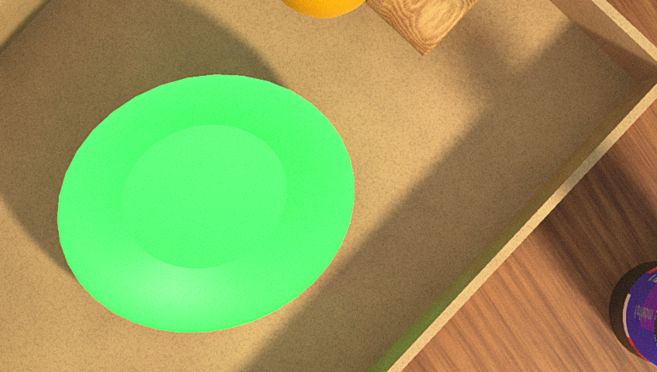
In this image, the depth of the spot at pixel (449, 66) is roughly 81.9cm.
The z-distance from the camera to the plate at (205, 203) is 78.2cm.
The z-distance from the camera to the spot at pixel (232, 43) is 81.9cm.
